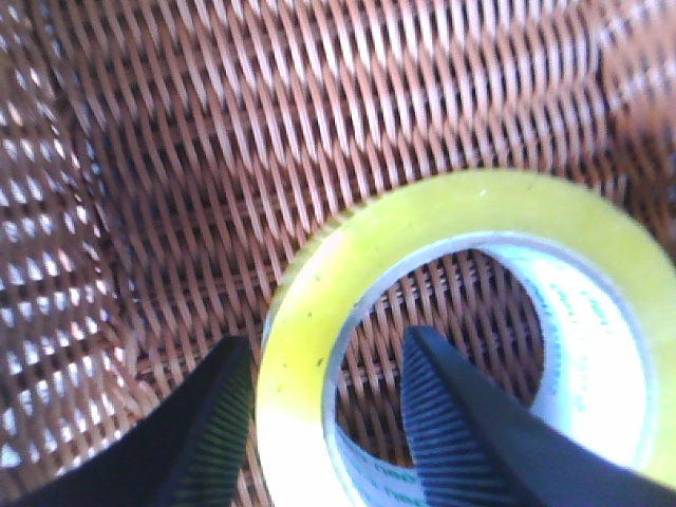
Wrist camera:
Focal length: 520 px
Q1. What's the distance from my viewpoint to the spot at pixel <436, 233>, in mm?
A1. 136 mm

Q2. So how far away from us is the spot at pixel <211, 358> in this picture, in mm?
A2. 99 mm

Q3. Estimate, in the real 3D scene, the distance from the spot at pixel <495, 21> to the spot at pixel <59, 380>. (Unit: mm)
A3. 181 mm

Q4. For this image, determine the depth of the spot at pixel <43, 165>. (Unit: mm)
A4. 164 mm

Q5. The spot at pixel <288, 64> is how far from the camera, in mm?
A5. 175 mm

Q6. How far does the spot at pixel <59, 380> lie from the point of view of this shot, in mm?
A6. 156 mm

